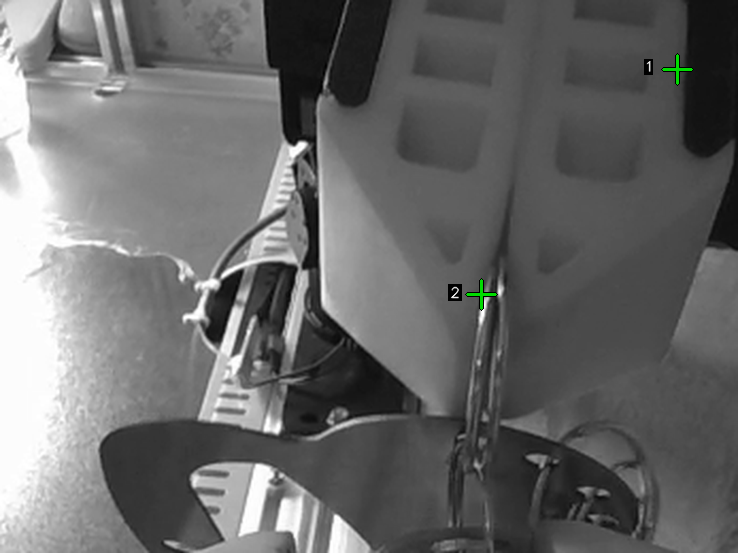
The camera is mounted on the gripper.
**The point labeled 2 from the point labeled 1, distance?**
Around 0.041 m.

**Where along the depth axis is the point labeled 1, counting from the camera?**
0.102 m.

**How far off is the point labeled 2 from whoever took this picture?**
Approximately 0.090 m.

